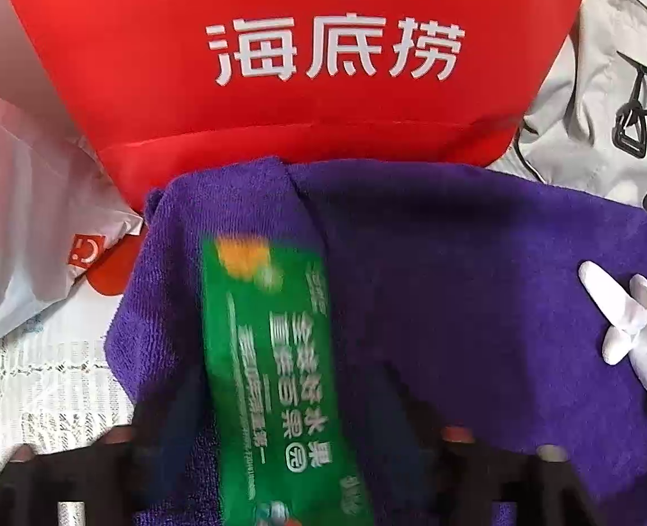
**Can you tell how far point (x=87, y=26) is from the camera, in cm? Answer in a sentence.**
Seen from the camera, point (x=87, y=26) lies at a depth of 7cm.

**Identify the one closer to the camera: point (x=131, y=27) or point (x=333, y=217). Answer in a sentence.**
Depth-wise, of point (x=131, y=27) and point (x=333, y=217), the nearer is point (x=131, y=27).

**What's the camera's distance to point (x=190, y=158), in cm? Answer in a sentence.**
From the viewpoint of this photo, point (x=190, y=158) is 14cm away.

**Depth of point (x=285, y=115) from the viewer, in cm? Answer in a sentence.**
Point (x=285, y=115) sits 13cm from the camera.

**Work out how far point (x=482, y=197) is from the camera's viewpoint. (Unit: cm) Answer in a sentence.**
The photo places point (x=482, y=197) at a depth of 16cm.

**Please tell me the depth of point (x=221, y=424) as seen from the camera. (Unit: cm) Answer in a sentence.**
The distance between the lens and point (x=221, y=424) is 11cm.

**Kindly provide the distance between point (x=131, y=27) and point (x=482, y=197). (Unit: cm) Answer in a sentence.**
The straight-line distance between point (x=131, y=27) and point (x=482, y=197) is 17cm.

